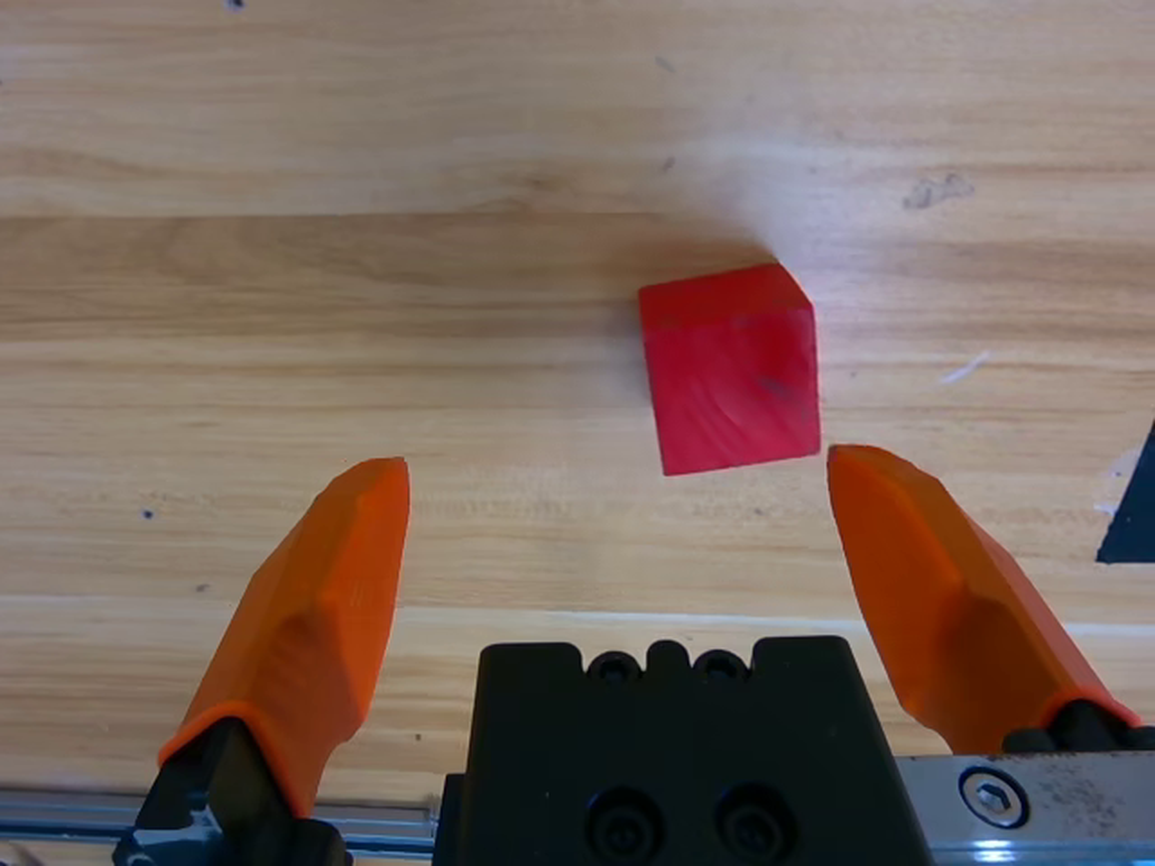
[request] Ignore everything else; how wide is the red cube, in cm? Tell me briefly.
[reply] Around 3.8 centimetres across.
